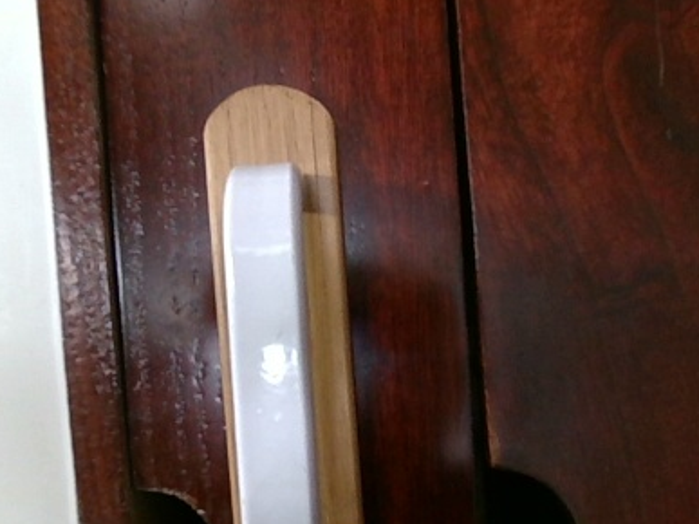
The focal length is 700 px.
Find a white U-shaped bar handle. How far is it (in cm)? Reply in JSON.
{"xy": [266, 286], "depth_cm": 12.9}
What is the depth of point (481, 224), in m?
0.156
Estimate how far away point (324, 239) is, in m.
0.152
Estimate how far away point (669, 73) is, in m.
0.153
